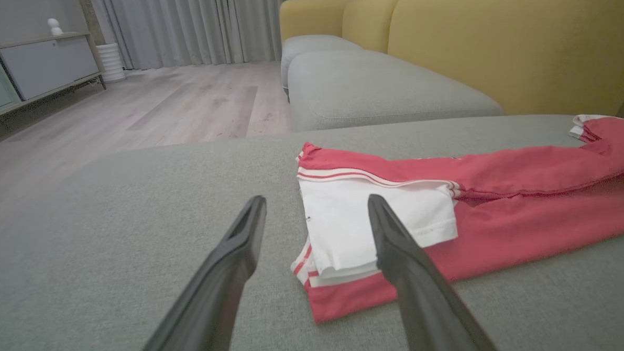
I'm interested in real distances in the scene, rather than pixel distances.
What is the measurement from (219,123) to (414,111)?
123.6 centimetres

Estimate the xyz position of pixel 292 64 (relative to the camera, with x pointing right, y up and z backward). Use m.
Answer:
(-0.107, 0.602, -1.402)

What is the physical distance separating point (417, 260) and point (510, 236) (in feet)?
0.666

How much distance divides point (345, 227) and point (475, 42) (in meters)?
0.939

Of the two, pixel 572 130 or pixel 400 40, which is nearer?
pixel 572 130

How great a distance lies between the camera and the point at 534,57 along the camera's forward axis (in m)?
0.638

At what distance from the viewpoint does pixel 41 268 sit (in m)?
0.220

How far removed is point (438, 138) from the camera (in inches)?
15.39

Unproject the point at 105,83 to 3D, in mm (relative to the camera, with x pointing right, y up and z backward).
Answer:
(-2158, 969, -2644)

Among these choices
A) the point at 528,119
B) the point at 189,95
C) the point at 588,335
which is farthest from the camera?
the point at 189,95

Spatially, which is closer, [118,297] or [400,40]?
[118,297]

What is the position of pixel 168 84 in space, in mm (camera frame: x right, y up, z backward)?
(-1387, 888, -2489)

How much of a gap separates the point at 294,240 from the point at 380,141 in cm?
23.4

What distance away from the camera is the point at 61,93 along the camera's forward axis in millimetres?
2270

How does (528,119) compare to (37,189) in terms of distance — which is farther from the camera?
(37,189)

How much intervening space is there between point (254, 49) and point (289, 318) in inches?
147.88

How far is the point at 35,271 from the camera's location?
21.8cm

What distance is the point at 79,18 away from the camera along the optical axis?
2.499 metres

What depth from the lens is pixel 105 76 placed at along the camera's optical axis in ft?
8.550

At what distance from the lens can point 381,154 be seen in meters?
0.350

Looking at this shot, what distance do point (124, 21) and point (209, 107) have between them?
7.884 ft

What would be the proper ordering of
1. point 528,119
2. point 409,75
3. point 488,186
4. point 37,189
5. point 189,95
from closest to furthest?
point 488,186
point 528,119
point 409,75
point 37,189
point 189,95

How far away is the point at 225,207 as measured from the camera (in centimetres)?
27.1
